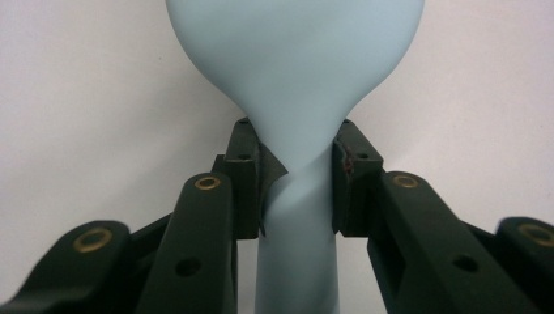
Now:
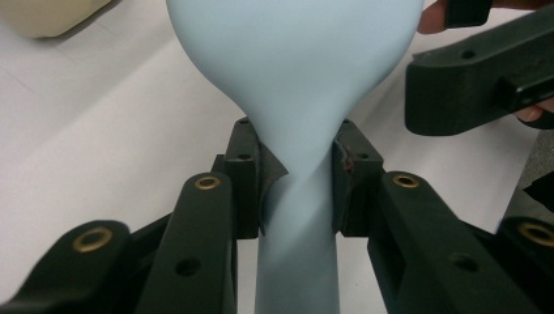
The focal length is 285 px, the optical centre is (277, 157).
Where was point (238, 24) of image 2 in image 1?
moved
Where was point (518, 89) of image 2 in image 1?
moved
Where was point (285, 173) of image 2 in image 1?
moved
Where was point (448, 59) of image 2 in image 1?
moved
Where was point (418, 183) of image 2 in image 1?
on the gripper
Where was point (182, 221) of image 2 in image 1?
on the gripper
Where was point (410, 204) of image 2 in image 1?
on the gripper
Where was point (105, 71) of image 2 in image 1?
out of view
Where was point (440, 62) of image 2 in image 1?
moved
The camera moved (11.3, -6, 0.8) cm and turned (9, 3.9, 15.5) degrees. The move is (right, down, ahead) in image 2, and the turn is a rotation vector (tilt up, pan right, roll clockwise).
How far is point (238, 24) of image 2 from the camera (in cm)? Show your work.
Same point in image 1: it moved, so can't triangulate
Estimated depth ≈ 6.6 cm
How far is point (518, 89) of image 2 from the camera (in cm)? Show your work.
Same point in image 1: it moved, so can't triangulate
Estimated depth ≈ 6.4 cm
